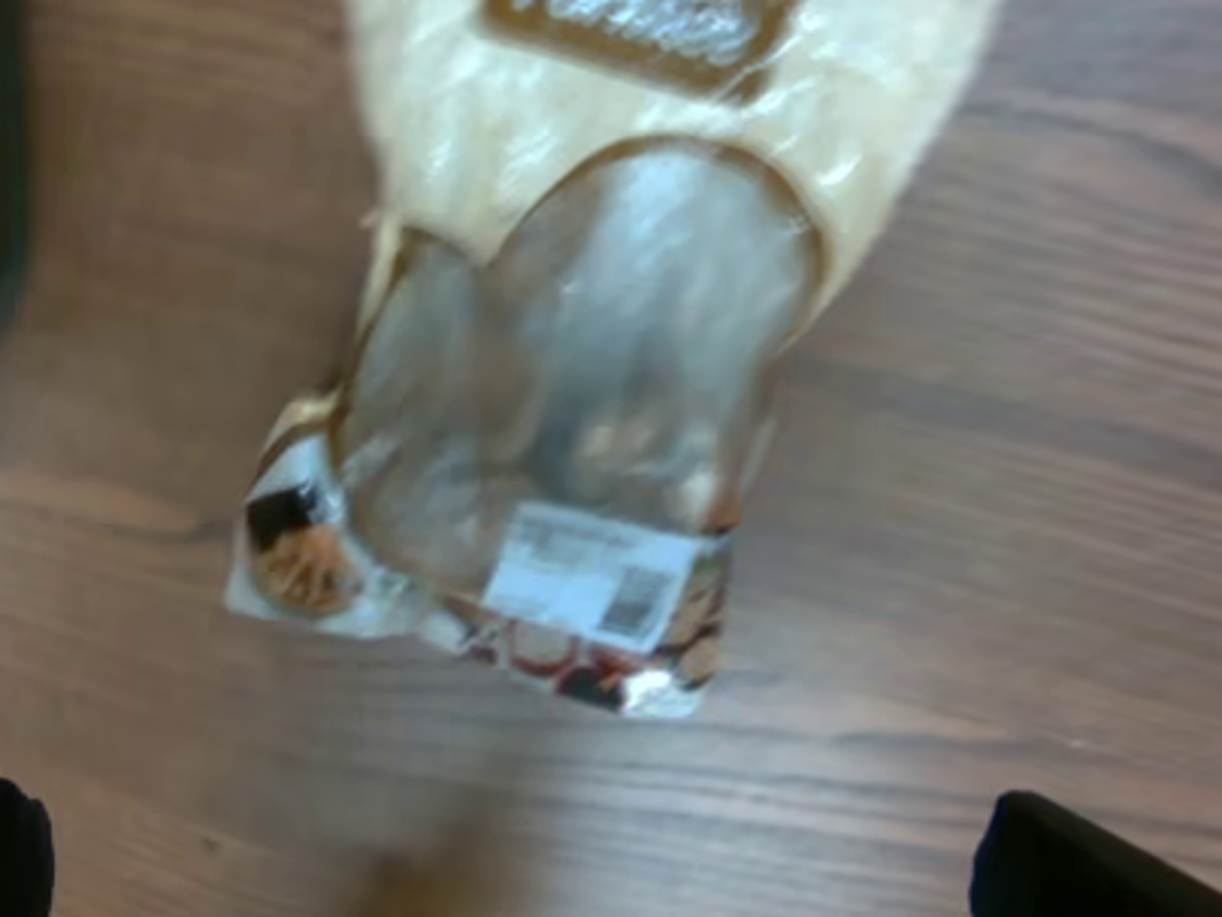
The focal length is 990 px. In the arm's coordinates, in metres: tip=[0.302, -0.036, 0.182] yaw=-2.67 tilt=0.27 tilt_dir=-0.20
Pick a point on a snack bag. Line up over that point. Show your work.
Snack bag: at (657, 107)
Where the gripper would land: (637, 446)
Gap right in the picture ≈ 0.001 m
Gap up in the picture ≈ 0.080 m
Picture right, in the arm's axes = (cos(yaw), sin(yaw)) = (cos(-2.67), sin(-2.67)) = (-0.891, -0.454)
Picture up, in the arm's axes = (-sin(yaw), cos(yaw)) = (0.454, -0.891)
Move = gap right × picture right + gap up × picture up = 0.001 × (-0.891, -0.454) + 0.080 × (0.454, -0.891) = (0.035, -0.072) m
New position = tip + move = (0.302, -0.036) + (0.035, -0.072) = (0.337, -0.108) m
Distance to move = √(0.035² + (-0.072)²) = 0.080 m
Lined up before moving (within 0.02 m)? 0.080 ≥ 0.02, so no
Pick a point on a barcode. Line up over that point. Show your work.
Barcode: at (642, 582)
Where the gripper would land: (637, 446)
Gap right in the picture ≈ 0.004 m
Gap up in the picture ≈ -0.037 m
Picture right, in the arm's axes = (cos(yaw), sin(yaw)) = (cos(-2.67), sin(-2.67)) = (-0.891, -0.454)
Picture up, in the arm's axes = (-sin(yaw), cos(yaw)) = (0.454, -0.891)
Move = gap right × picture right + gap up × picture up = 0.004 × (-0.891, -0.454) + (-0.037) × (0.454, -0.891) = (-0.020, 0.031) m
New position = tip + move = (0.302, -0.036) + (-0.020, 0.031) = (0.282, -0.005) m
Distance to move = √((-0.020)² + 0.031²) = 0.037 m
Lined up before moving (within 0.02 m)? 0.037 ≥ 0.02, so no
